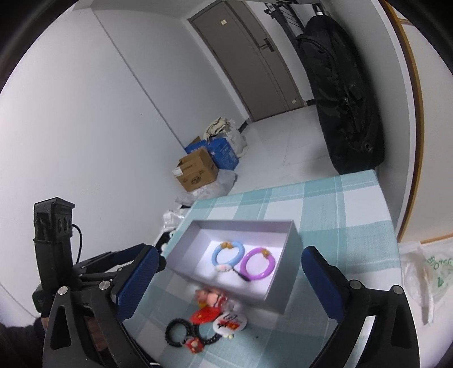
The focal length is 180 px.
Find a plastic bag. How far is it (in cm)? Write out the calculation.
Pixel: (224, 183)
Endpoints: (185, 205), (236, 174)
Size in pixels = √((236 − 185)² + (205 − 174)²) = 60 px
Actual size ≈ 44.9 cm
Depth = focal length × actual size / size in pixels = 180 × 44.9 / 60 = 134.7 cm
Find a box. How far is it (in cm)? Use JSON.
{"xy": [189, 258], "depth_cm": 28.1}
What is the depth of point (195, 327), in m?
0.19
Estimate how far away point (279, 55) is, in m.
1.61
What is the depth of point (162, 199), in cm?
120.4
